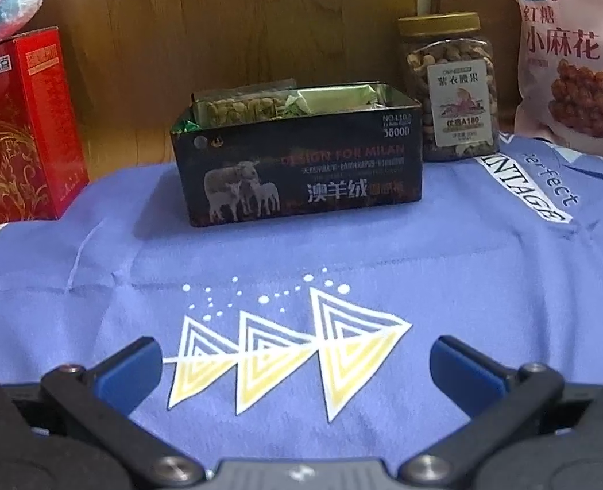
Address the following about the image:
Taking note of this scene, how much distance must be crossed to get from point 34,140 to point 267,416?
0.344 meters

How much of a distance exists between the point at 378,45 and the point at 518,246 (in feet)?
0.983

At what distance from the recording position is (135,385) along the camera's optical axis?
11.3 cm

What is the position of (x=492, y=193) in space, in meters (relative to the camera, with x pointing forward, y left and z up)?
(0.351, -0.169, 0.046)

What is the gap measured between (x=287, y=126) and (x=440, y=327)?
18.7cm

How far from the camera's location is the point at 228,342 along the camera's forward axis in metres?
0.245

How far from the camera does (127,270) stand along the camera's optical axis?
12.01 inches

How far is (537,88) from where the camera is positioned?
42.9 centimetres

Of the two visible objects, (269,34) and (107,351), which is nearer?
(107,351)

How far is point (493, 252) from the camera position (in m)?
0.282

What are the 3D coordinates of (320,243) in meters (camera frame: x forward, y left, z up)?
(0.317, -0.014, 0.001)

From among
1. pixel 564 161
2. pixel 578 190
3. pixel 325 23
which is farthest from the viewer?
pixel 325 23

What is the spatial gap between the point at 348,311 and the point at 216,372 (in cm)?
8.7

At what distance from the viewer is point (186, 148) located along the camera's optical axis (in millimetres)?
323

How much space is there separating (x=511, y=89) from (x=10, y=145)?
1.916 feet

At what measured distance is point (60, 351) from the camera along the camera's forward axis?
0.238 m

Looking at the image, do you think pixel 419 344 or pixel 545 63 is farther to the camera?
pixel 545 63

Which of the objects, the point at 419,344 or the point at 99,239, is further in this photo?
the point at 99,239

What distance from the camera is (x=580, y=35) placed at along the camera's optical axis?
352 mm

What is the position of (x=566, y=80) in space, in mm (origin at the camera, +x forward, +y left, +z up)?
(389, -298, 185)

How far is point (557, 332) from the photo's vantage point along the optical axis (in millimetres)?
210

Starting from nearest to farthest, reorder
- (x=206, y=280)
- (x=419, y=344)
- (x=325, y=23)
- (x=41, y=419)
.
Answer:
(x=41, y=419) < (x=419, y=344) < (x=206, y=280) < (x=325, y=23)

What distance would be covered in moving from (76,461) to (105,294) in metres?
0.248
